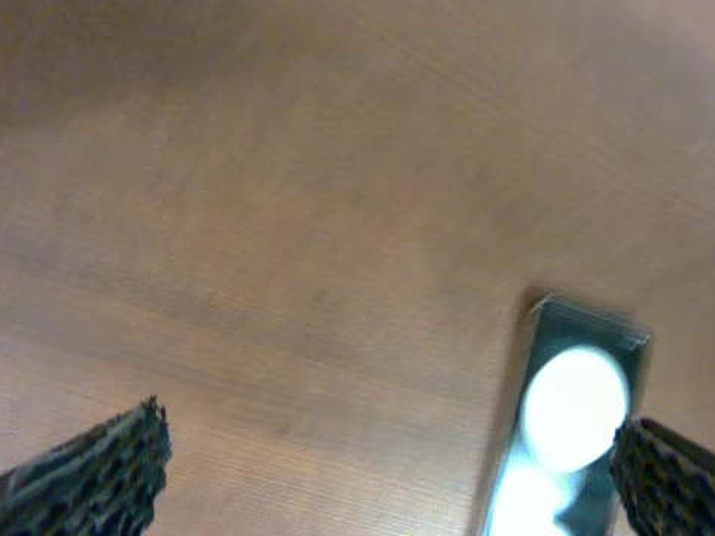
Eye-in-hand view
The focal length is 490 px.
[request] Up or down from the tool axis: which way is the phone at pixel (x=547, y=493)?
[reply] down
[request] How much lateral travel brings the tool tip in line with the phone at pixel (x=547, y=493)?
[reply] right 72 mm
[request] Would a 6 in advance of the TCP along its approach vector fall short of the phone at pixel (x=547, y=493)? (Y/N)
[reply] N
